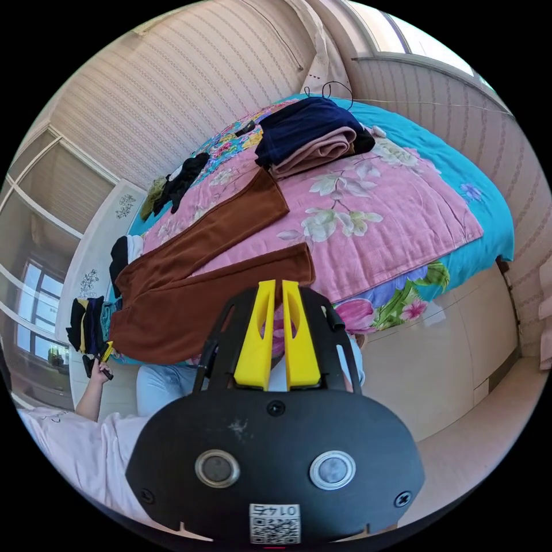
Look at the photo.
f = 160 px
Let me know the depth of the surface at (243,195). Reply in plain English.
0.444 meters or so.
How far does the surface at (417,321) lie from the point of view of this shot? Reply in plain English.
Roughly 0.532 meters.
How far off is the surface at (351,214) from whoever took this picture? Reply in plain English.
Around 0.270 meters.
